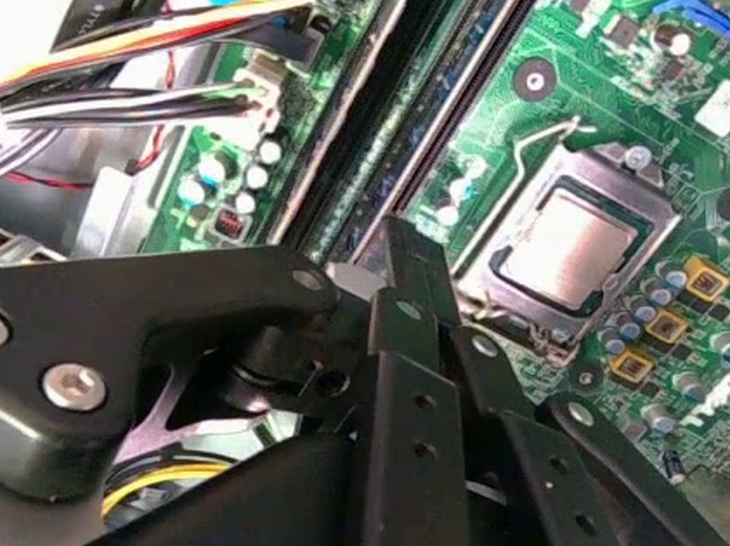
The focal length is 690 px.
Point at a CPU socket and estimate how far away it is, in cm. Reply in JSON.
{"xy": [580, 229], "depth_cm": 20.7}
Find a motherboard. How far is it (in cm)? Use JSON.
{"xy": [637, 111], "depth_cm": 19.5}
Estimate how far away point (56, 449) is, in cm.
6.8
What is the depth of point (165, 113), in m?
0.157
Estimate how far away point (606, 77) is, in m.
0.191
